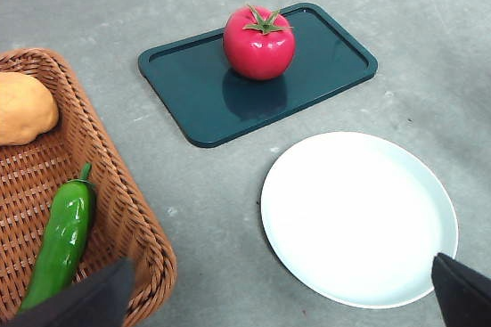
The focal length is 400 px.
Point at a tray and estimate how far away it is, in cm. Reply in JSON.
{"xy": [323, 62], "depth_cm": 51.8}
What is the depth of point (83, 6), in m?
0.53
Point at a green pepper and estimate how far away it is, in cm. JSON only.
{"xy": [63, 236], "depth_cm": 31.0}
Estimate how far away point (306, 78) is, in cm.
49.6
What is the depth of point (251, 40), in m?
0.43
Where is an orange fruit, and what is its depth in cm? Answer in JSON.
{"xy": [20, 110], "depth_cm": 34.9}
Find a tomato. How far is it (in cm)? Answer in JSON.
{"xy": [258, 42], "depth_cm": 43.6}
